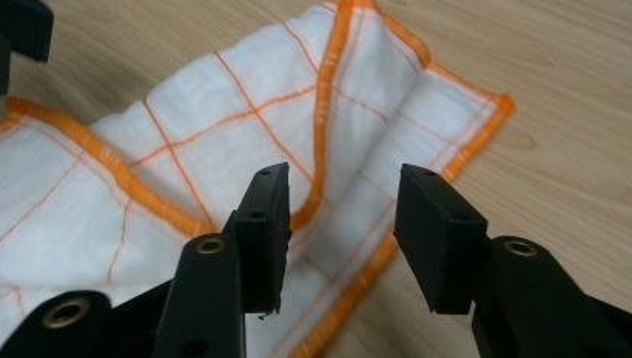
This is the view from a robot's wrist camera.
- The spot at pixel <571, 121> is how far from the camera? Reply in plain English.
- The camera is 17.2 cm from the spot at pixel <571, 121>.
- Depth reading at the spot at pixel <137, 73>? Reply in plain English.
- 19.9 cm.
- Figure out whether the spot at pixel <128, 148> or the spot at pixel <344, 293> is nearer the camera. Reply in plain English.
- The spot at pixel <344, 293> is closest.
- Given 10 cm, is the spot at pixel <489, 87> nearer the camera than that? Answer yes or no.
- No
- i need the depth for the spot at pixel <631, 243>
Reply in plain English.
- Somewhere near 13.7 cm.
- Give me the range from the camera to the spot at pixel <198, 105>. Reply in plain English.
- Maybe 16.1 cm.
